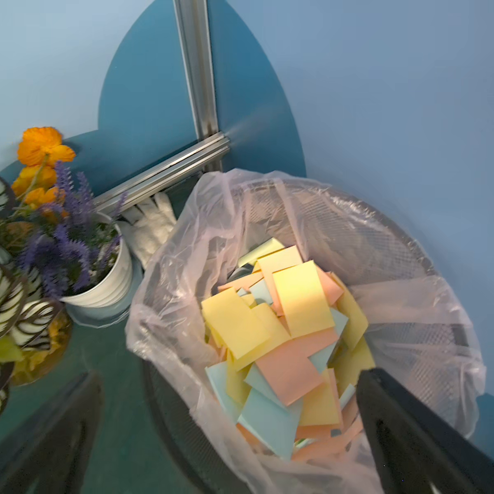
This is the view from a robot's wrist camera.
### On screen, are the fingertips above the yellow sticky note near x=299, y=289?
No

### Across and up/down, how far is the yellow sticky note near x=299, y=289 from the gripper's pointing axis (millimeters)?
83 millimeters to the right / 93 millimeters down

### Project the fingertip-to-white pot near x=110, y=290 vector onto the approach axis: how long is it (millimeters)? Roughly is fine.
271 millimeters

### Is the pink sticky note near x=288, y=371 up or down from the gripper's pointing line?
Down

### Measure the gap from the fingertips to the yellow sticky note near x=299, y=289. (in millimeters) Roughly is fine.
225 millimeters

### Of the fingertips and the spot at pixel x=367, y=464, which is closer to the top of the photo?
The fingertips

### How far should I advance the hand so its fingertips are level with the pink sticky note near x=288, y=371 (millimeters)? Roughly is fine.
130 millimeters

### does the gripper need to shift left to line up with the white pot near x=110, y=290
Yes

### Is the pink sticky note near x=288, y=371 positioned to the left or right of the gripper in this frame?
Right

